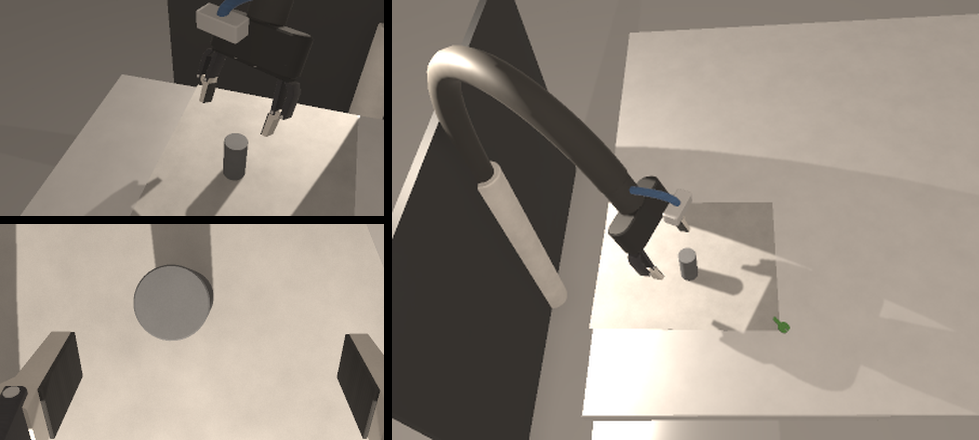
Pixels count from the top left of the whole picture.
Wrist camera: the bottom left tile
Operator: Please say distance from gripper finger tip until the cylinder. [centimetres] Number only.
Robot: 4
